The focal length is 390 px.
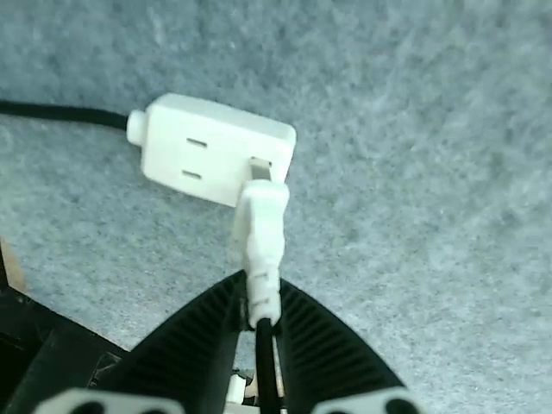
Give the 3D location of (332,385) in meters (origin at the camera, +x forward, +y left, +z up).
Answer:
(0.083, -0.010, -0.038)

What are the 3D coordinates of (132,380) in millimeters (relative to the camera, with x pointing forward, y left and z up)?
(79, 31, -35)

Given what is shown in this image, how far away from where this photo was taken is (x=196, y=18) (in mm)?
118

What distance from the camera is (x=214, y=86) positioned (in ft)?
0.43

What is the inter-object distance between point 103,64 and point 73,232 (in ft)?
0.28

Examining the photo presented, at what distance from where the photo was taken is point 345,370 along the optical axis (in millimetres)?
87

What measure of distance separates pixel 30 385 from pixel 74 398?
0.567ft

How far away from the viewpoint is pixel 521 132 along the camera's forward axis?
134mm

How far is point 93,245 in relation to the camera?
0.18 meters

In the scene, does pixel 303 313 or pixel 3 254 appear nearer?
pixel 303 313

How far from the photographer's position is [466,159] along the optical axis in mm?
142

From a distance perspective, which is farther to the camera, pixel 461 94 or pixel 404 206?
pixel 404 206

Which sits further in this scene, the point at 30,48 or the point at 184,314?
the point at 30,48

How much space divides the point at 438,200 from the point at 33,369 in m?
0.22

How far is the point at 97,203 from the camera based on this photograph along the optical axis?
6.58 inches

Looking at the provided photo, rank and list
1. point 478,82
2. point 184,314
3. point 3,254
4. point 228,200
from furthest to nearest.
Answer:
1. point 3,254
2. point 228,200
3. point 478,82
4. point 184,314

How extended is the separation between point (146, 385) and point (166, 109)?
0.275 ft

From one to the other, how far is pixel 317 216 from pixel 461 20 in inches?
3.37

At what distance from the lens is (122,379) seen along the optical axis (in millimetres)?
79

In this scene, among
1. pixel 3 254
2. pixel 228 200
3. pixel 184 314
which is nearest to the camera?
pixel 184 314

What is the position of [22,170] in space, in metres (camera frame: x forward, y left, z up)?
(0.158, 0.107, 0.015)

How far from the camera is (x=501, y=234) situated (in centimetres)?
16.2

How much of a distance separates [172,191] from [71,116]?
44 millimetres
